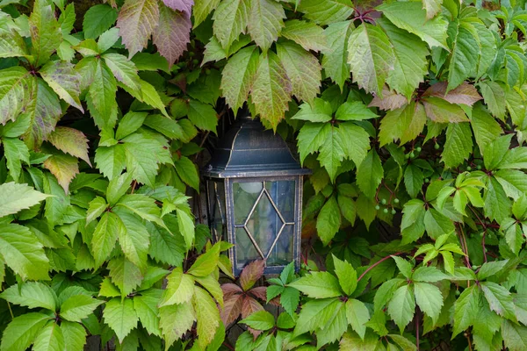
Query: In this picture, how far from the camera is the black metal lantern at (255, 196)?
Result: ~1.25 metres.
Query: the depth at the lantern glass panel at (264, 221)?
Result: ~1.27 metres.
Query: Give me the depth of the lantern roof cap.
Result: ~1.25 metres.
